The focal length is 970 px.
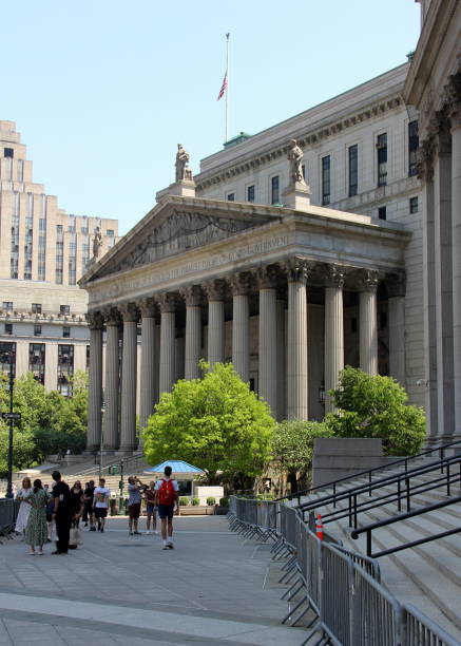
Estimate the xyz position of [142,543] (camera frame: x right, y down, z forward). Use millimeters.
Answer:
(-2640, 6632, 29234)

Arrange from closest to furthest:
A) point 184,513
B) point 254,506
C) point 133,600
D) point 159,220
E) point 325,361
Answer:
point 133,600 → point 254,506 → point 184,513 → point 325,361 → point 159,220

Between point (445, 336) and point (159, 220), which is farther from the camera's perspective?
point (159, 220)

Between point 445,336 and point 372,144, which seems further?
point 372,144

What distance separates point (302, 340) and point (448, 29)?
115 ft

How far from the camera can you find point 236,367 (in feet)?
226

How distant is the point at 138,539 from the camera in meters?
30.8

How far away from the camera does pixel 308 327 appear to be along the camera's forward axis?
2965 inches

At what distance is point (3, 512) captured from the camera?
3147cm

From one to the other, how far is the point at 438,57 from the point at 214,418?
91.1 feet

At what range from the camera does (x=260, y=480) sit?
202 ft

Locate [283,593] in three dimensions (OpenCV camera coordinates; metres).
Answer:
(0.91, 4.68, 16.78)

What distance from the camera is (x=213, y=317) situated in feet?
237

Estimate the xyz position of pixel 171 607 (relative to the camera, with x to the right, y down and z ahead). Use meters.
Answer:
(-0.91, 4.38, 14.94)

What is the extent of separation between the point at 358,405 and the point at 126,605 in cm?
3919

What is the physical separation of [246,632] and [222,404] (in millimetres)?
43675

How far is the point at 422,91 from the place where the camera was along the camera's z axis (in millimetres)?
35688

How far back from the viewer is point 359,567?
30.8 feet

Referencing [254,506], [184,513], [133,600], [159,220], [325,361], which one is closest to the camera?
[133,600]

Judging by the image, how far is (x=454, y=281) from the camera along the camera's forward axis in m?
30.3

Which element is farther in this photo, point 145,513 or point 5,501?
point 145,513

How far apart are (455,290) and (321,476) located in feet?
36.2

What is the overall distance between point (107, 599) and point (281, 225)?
162ft
